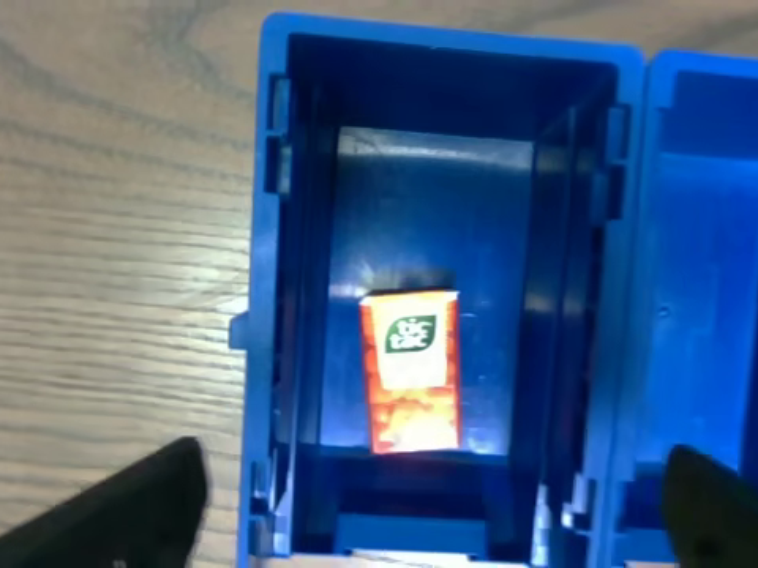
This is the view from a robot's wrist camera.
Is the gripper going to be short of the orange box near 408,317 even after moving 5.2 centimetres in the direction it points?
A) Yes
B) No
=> A
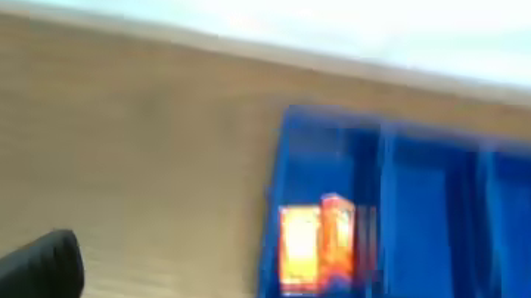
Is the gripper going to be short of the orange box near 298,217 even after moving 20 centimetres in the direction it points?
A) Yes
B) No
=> A
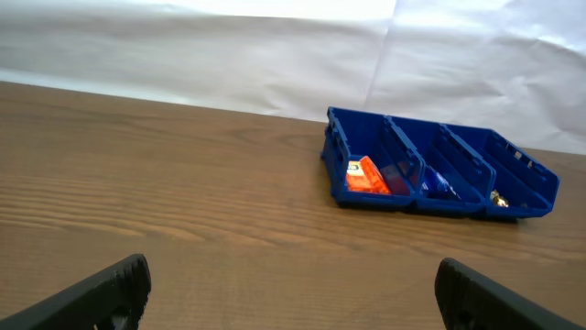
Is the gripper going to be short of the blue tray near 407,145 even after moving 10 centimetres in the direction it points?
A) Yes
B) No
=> A
